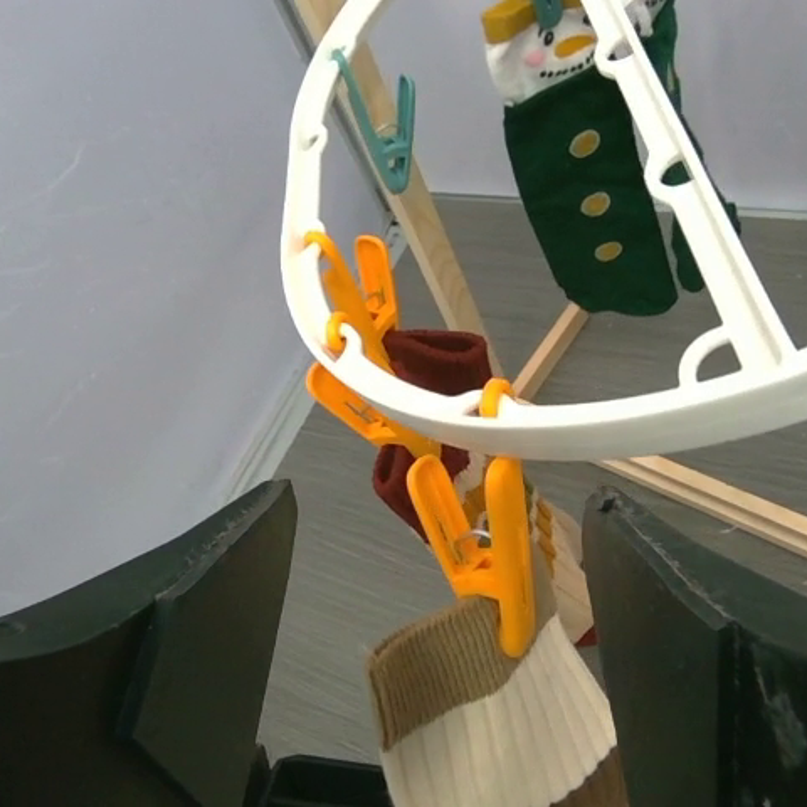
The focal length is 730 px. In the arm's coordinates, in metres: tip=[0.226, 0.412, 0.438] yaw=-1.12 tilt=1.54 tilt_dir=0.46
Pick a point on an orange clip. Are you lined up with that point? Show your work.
Orange clip: pixel (506, 570)
Where the gripper would land if lowered vertically: (509, 609)
Gap right in the picture ≈ 0.002 m
Gap up in the picture ≈ 0.008 m
Picture right, in the arm's axes = (cos(yaw), sin(yaw)) = (cos(-1.12), sin(-1.12)) = (0.436, -0.900)
Picture up, in the arm's axes = (-sin(yaw), cos(yaw)) = (0.900, 0.436)
Move = gap right × picture right + gap up × picture up = 0.002 × (0.436, -0.900) + 0.008 × (0.900, 0.436) = (0.008, 0.002) m
New position = tip + move = (0.226, 0.412) + (0.008, 0.002) = (0.234, 0.414) m
Distance to move = √(0.008² + 0.002²) = 0.008 m
Lined up (within 0.02 m)? 0.008 < 0.02, so yes
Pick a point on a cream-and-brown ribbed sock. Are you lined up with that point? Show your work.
Cream-and-brown ribbed sock: pixel (493, 722)
Where the gripper would land if lowered vertically: (509, 609)
Gap right in the picture ≈ -0.013 m
Gap up in the picture ≈ -0.022 m
Picture right, in the arm's axes = (cos(yaw), sin(yaw)) = (cos(-1.12), sin(-1.12)) = (0.436, -0.900)
Picture up, in the arm's axes = (-sin(yaw), cos(yaw)) = (0.900, 0.436)
Move = gap right × picture right + gap up × picture up = -0.013 × (0.436, -0.900) + (-0.022) × (0.900, 0.436) = (-0.025, 0.002) m
New position = tip + move = (0.226, 0.412) + (-0.025, 0.002) = (0.201, 0.414) m
Distance to move = √((-0.025)² + 0.002²) = 0.025 m
Lined up (within 0.02 m)? 0.025 ≥ 0.02, so no
